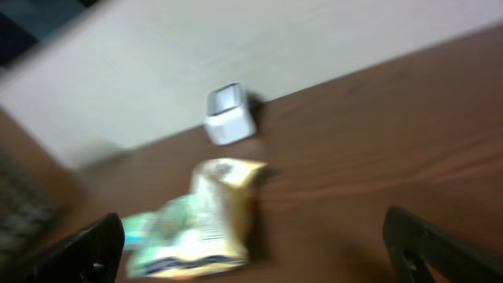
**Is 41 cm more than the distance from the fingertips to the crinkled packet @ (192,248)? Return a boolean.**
True

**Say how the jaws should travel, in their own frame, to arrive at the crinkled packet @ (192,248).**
Left: 5.8 cm, down: 13.7 cm, forward: 11.8 cm

